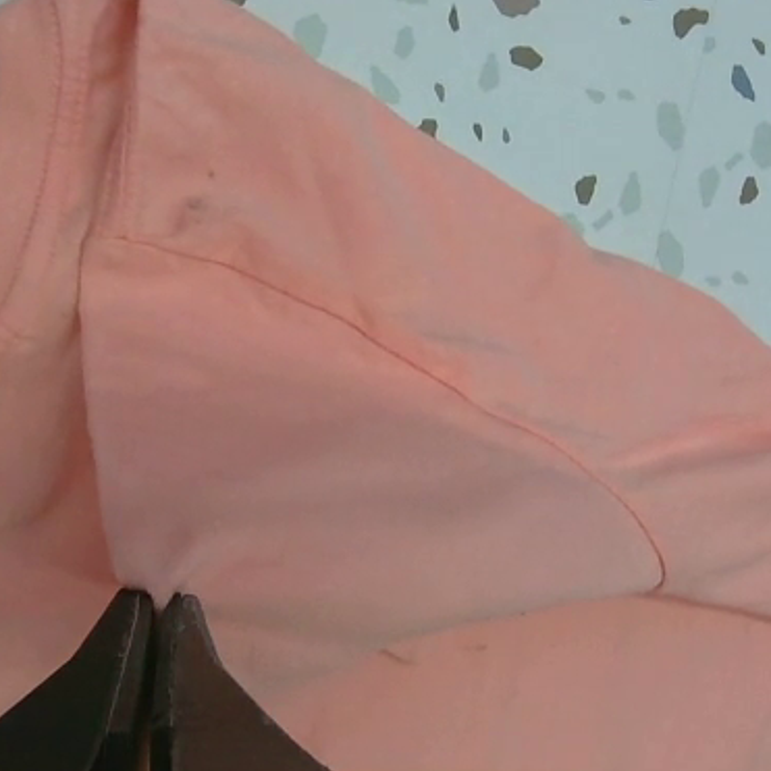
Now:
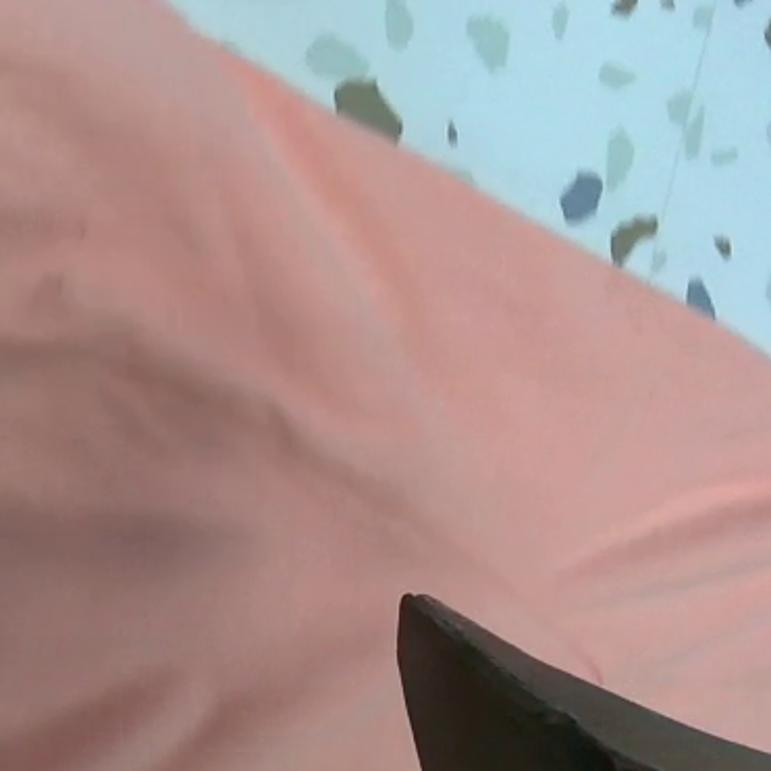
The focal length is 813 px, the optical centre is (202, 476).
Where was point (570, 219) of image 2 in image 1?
out of view
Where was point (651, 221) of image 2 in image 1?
[703, 12]
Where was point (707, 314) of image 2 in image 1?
[749, 94]
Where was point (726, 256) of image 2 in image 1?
[762, 53]
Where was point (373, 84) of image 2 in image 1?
out of view
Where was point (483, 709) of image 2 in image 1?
on the gripper
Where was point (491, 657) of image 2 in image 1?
on the gripper
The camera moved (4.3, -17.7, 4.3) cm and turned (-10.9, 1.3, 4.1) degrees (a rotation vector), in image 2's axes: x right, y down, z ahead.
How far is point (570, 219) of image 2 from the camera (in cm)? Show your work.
Same point in image 1: out of view, so can't triangulate
Depth by eye: about 22.5 cm
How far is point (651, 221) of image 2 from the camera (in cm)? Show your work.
Same point in image 1: (703, 12)
Lens distortion: too large to triangulate
Depth by eye: about 23.4 cm
